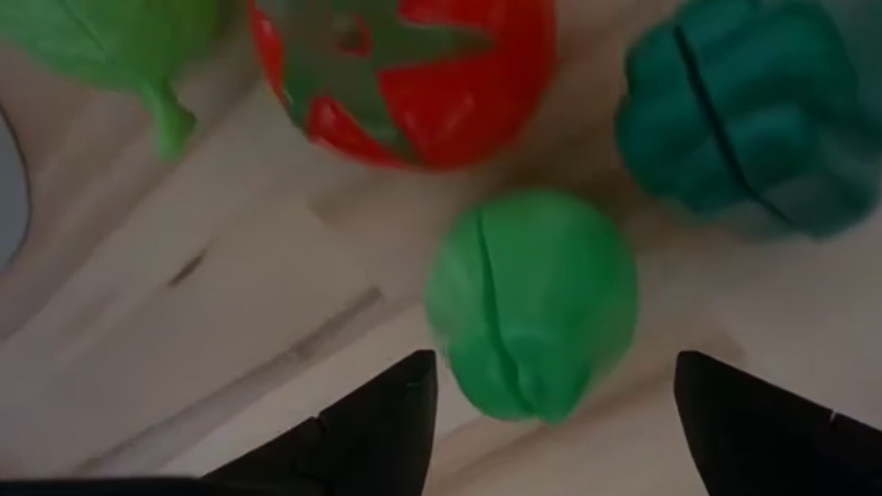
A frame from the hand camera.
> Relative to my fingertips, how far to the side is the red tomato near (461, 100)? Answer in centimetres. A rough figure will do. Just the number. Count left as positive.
+2
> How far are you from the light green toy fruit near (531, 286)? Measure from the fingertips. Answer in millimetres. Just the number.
24
